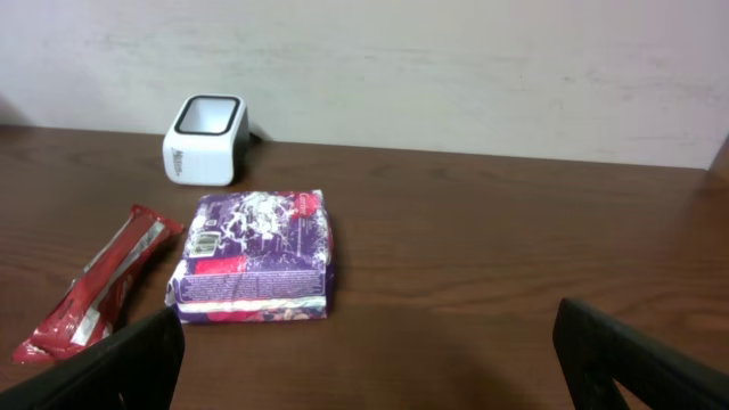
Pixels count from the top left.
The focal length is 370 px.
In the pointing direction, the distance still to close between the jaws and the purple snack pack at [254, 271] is 0.153 m.
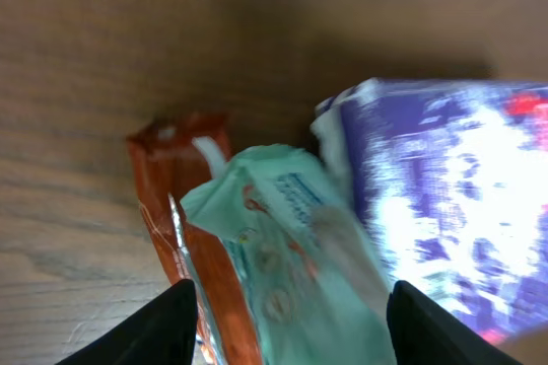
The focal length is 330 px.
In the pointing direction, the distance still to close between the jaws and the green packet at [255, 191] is 0.040 m.
